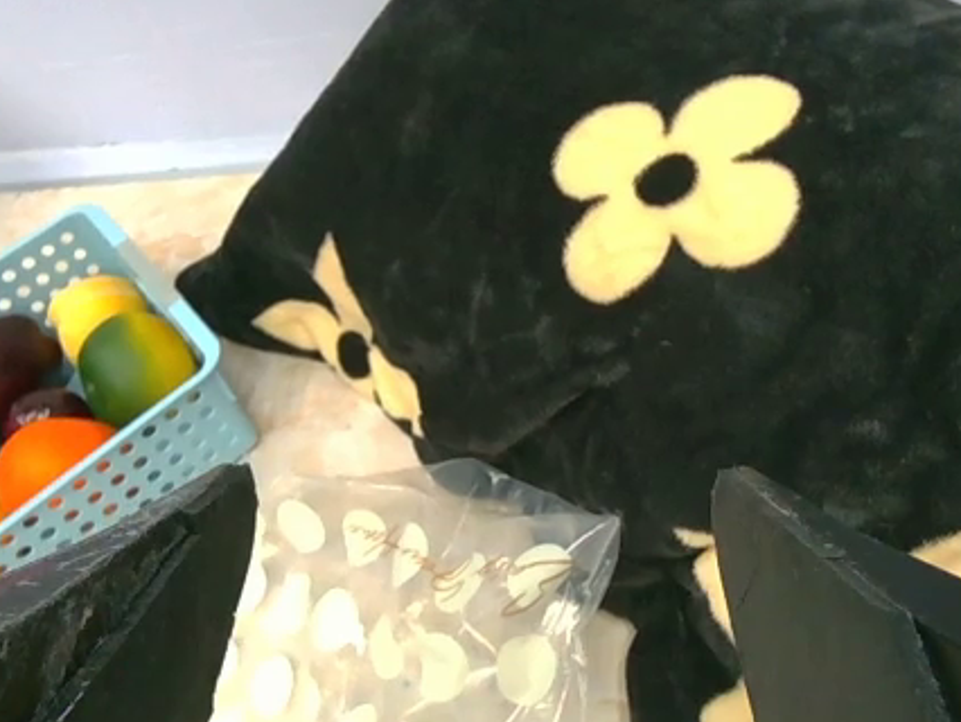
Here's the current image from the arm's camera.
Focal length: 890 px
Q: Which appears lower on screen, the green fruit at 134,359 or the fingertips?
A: The fingertips
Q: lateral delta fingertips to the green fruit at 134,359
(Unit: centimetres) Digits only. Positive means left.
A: 22
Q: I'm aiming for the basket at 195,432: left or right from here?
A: left
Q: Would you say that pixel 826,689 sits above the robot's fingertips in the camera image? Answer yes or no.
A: No
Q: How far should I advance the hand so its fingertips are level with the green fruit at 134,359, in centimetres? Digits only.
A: 26
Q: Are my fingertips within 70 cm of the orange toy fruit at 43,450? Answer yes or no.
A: Yes
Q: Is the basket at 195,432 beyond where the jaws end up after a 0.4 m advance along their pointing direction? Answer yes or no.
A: No
